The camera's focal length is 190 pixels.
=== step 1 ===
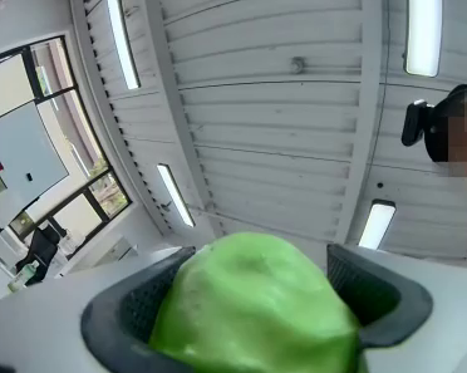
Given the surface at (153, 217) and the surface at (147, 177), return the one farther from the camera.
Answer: the surface at (153, 217)
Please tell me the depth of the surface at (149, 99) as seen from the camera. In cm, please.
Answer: around 232 cm
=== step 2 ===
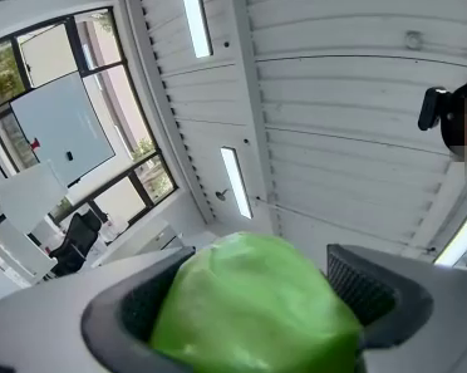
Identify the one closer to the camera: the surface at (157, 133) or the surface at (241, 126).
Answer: the surface at (241, 126)
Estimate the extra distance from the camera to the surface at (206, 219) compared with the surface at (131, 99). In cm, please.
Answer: around 170 cm
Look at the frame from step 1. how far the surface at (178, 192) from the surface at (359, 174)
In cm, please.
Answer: around 225 cm
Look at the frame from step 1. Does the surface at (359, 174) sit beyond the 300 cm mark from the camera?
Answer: no
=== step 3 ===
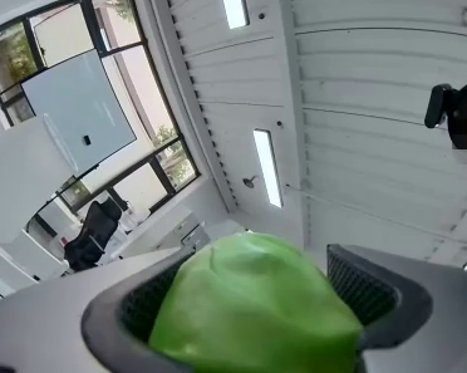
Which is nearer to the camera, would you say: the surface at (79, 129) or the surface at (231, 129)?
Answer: the surface at (79, 129)
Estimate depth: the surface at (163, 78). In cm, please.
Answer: around 263 cm
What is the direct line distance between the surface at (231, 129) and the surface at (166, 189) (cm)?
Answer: around 169 cm
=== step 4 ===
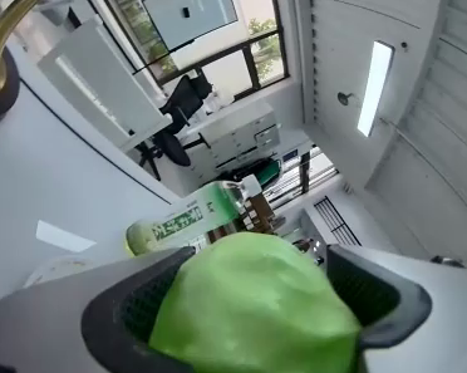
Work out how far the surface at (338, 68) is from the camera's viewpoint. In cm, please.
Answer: around 217 cm
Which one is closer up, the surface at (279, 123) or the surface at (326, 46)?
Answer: the surface at (326, 46)
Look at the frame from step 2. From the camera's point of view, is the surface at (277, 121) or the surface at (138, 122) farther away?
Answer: the surface at (138, 122)
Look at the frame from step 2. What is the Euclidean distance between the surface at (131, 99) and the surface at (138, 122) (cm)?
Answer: around 42 cm
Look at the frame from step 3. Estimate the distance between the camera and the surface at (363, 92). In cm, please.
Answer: around 122 cm
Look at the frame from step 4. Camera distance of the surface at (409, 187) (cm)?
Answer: around 201 cm
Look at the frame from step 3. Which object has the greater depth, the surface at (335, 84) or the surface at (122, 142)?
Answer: the surface at (122, 142)
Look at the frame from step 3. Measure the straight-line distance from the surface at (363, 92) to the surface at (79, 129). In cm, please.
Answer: around 283 cm
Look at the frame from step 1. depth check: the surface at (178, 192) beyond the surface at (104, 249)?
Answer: no
